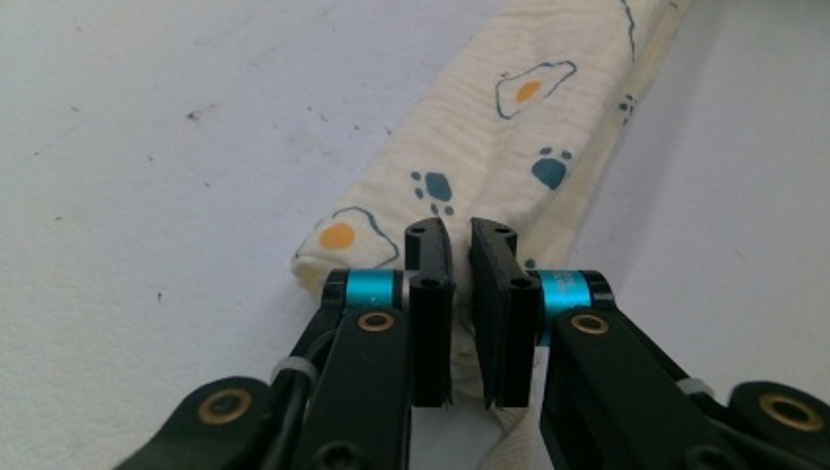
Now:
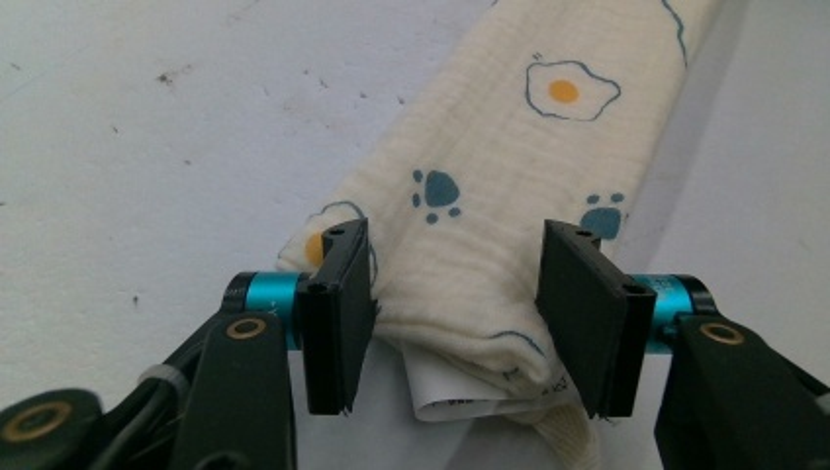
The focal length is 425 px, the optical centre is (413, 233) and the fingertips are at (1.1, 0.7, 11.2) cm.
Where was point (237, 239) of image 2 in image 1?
[245, 247]
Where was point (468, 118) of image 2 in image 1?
[451, 134]
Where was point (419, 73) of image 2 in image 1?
[406, 108]
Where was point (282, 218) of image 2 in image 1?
[283, 229]
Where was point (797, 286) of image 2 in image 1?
[726, 291]
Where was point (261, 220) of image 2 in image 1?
[265, 231]
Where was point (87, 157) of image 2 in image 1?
[126, 181]
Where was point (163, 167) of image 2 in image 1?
[187, 188]
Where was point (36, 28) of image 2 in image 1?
[92, 78]
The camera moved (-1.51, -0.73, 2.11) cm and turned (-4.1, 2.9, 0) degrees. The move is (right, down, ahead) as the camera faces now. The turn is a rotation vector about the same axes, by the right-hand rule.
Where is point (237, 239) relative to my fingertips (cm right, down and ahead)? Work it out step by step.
Match in image 1: (245, 247)
Lens distortion: small
Without the rotation = (245, 247) rotated by (4.1, -2.9, 0) degrees = (220, 217)
Shift in y = 217 - 239 = -22 px
Pixels from centre = 217 - 233 = -16 px
Depth = (focal length * move down - pixels from centre * move ahead) / shift = (425 * (-0.73) - (-16) * 2.11) / (-22) = (-310.25 - (-33.76)) / (-22) = -276.49 / (-22) = 12.6 cm
Right of the camera = (x - centre x) * depth / focal length = (237 - 413) * 12.6 / 425 = -5.2 cm
Down from the camera = (y - centre y) * depth / focal length = (239 - 233) * 12.6 / 425 = 0.2 cm
Offset = (right, down, depth) - fingertips = (-5.2, 0.2, 12.6) - (1.1, 0.7, 11.2) = (-6.3, -0.5, 1.4) cm
Between the fingers? no
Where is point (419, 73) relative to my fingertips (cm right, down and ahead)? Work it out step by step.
Match in image 1: (406, 108)
Lens distortion: small
Without the rotation = (406, 108) rotated by (4.1, -2.9, 0) degrees = (384, 74)
Shift in x = 384 - 419 = -35 px
Pixels from centre = 384 - 413 = -29 px
Depth = (focal length * move right - pixels from centre * move ahead) / shift = (425 * (-1.51) - (-29) * 2.11) / (-35) = (-641.75 - (-61.19)) / (-35) = -580.56 / (-35) = 16.6 cm
Right of the camera = (x - centre x) * depth / focal length = (419 - 413) * 16.6 / 425 = 0.2 cm
Down from the camera = (y - centre y) * depth / focal length = (73 - 233) * 16.6 / 425 = -6.2 cm
Offset = (right, down, depth) - fingertips = (0.2, -6.2, 16.6) - (1.1, 0.7, 11.2) = (-0.9, -6.9, 5.4) cm
Between the fingers? no
